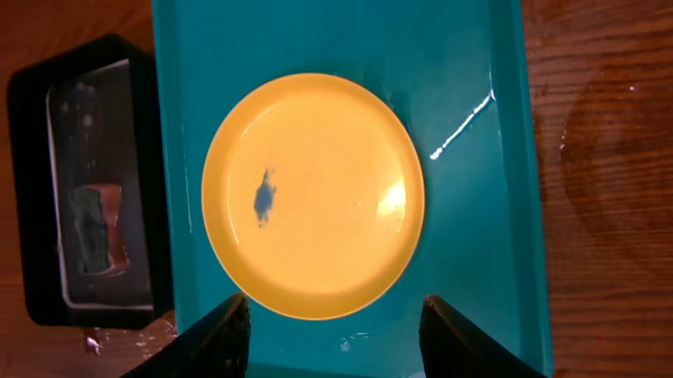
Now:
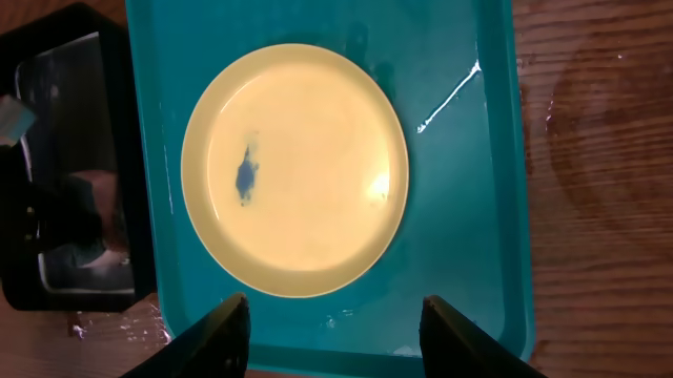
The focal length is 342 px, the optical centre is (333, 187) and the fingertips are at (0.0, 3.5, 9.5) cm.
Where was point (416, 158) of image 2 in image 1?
[431, 184]
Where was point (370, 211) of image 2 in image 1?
[386, 236]
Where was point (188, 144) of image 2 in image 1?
[209, 167]
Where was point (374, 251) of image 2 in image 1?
[390, 275]
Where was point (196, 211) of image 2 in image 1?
[214, 231]
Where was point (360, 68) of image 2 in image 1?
[375, 96]
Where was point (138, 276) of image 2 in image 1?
[157, 293]
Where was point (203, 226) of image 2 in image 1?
[221, 246]
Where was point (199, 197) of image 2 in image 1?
[218, 218]
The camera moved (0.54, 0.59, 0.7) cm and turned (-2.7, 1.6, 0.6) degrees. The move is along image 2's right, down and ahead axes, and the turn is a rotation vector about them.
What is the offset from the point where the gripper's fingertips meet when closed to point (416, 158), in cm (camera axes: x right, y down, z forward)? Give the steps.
Same point in image 1: (431, 184)
Lens distortion: small
Without the rotation = (431, 184) rotated by (2.7, -1.6, -0.6) degrees = (421, 167)
Parallax in y = 167 - 158 = 9 px, too small to triangulate
Estimated depth ≈ 23.8 cm
Right of the camera = (x - centre x) × depth / focal length = (416 - 333) × 23.8 / 342 = 5.8 cm
Down from the camera = (y - centre y) × depth / focal length = (158 - 187) × 23.8 / 342 = -2.0 cm
From the fingertips = (right, down, depth) - fingertips = (5.8, -2.0, 23.8) - (0.0, 3.5, 9.5) = (5.8, -5.5, 14.3) cm
Between the fingers? no
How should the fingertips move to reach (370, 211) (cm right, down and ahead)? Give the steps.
Same point in image 1: (386, 236)
Lens distortion: small
Without the rotation = (386, 236) rotated by (2.7, -1.6, -0.6) degrees = (376, 219)
Parallax in y = 219 - 211 = 8 px, too small to triangulate
Estimated depth ≈ 24.9 cm
Right of the camera = (x - centre x) × depth / focal length = (370 - 333) × 24.9 / 342 = 2.7 cm
Down from the camera = (y - centre y) × depth / focal length = (211 - 187) × 24.9 / 342 = 1.7 cm
From the fingertips = (right, down, depth) - fingertips = (2.7, 1.7, 24.9) - (0.0, 3.5, 9.5) = (2.7, -1.8, 15.4) cm
Between the fingers? no
